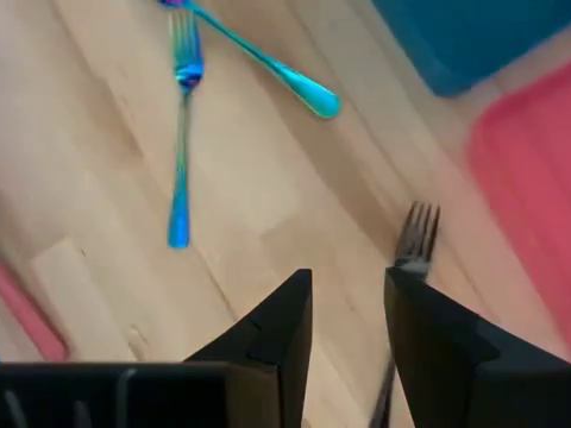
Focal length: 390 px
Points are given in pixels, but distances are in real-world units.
Determine the distance from point (294, 62) to point (349, 172). Don't use digits.

nine centimetres

Which of these is closer to the viewer: point (535, 353) or point (294, 62)?

point (535, 353)

What depth would a depth sensor at the camera report for point (294, 379)? Don't use digits.

seven centimetres

How much depth separates point (562, 219) from point (37, 329)? Don't use digits.

seven centimetres

Tell me how far into the scene point (349, 172) sits, measured from the camera. Don't use digits.

twenty-eight centimetres

